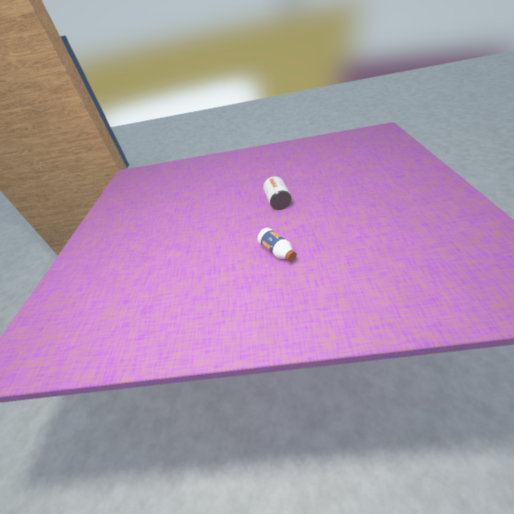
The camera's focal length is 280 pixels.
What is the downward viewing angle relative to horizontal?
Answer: ~43°
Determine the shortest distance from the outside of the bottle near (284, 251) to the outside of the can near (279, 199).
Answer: ~0.137 metres
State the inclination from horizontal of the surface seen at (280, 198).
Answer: ~90°
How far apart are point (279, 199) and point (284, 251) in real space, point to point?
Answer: ~0.246 metres
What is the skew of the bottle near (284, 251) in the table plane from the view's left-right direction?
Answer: ~55°
